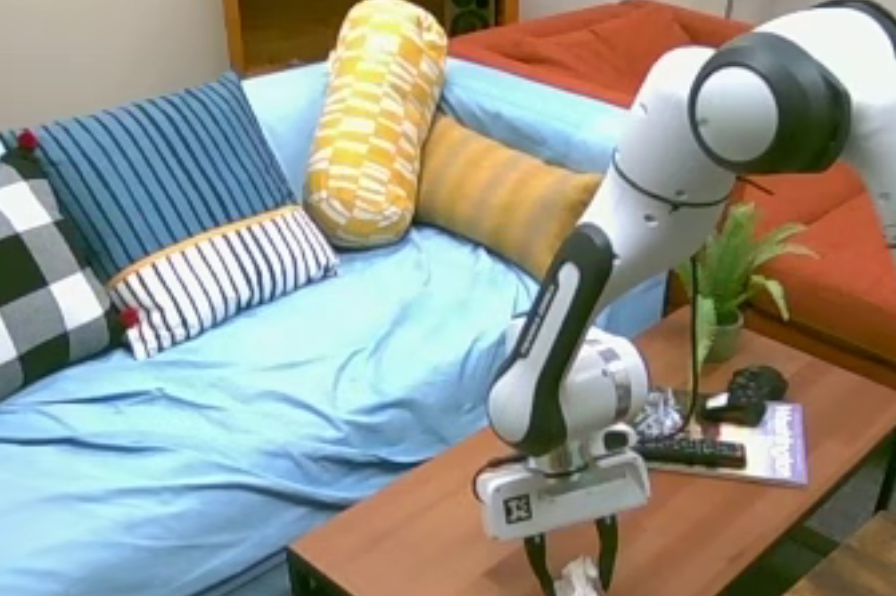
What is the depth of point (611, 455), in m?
1.213
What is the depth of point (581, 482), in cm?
122.1
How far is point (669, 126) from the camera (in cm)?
88.6
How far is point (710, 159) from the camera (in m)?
0.893
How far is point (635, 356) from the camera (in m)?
1.102
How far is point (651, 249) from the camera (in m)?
0.944
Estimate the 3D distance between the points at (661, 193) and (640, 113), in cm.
7.0
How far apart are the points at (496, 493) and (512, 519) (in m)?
0.038
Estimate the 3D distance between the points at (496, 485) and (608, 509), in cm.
14.1
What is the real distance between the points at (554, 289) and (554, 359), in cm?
6.5
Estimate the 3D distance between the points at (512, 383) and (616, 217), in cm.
19.8
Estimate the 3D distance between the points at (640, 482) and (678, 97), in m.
0.495
